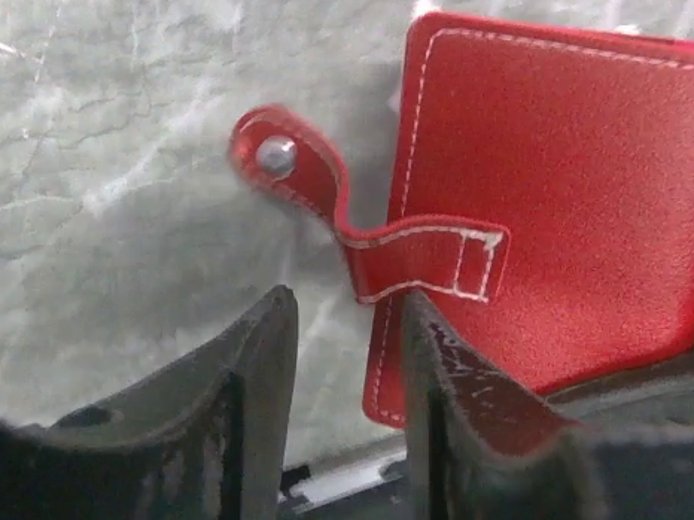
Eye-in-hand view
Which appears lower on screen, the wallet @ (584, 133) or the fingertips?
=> The fingertips are lower in the frame.
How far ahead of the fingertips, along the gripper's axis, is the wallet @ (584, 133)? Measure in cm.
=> I'd say 1.2 centimeters.
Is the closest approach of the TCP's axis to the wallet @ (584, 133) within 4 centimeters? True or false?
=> False
